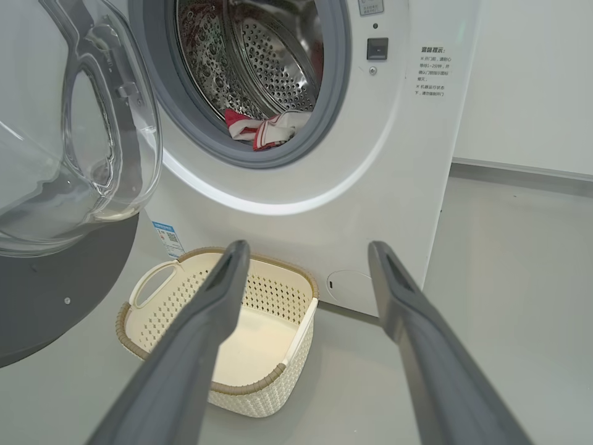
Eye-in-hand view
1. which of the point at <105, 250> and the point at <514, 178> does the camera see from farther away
the point at <514, 178>
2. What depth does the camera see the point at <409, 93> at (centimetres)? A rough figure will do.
about 32 cm
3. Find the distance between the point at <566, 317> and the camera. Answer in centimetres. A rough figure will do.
about 55 cm
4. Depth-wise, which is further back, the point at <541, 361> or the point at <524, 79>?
the point at <524, 79>
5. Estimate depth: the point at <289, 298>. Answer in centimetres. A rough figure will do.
about 55 cm
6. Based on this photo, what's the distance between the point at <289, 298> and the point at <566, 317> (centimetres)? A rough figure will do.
about 53 cm
